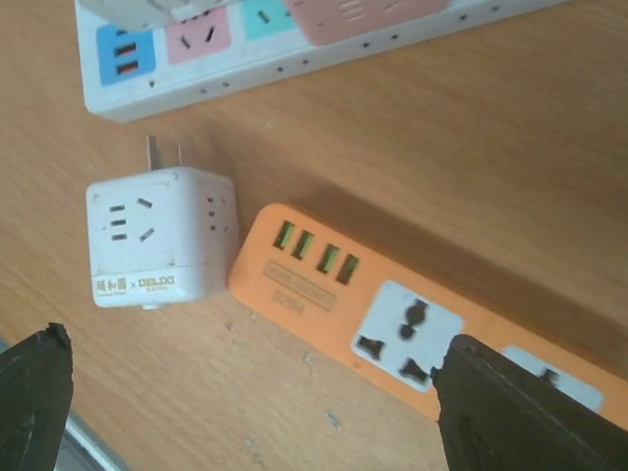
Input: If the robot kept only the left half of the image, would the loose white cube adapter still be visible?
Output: yes
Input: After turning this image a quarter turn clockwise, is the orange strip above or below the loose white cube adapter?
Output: below
